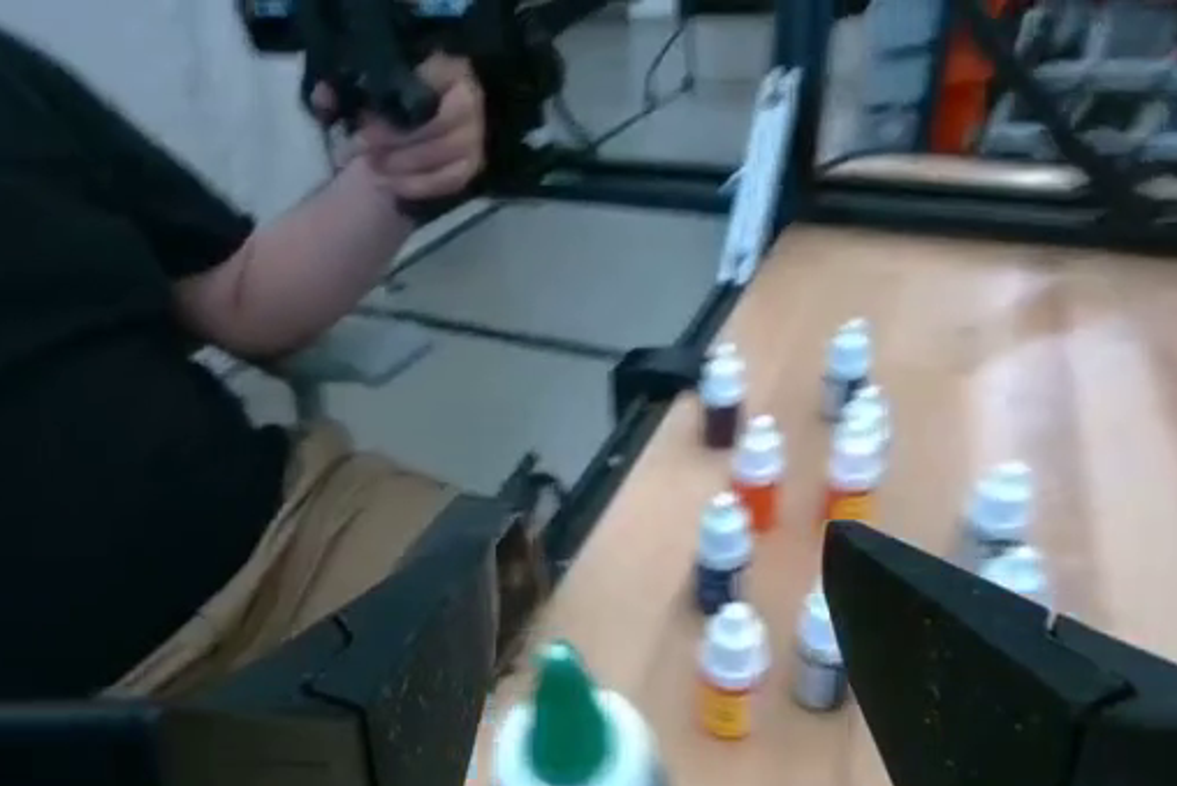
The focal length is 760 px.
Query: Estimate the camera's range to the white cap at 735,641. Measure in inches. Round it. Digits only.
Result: 8
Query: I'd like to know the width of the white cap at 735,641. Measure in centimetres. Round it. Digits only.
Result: 2
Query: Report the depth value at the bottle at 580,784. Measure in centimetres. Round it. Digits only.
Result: 12
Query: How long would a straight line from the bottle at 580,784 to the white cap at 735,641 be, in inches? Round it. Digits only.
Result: 4
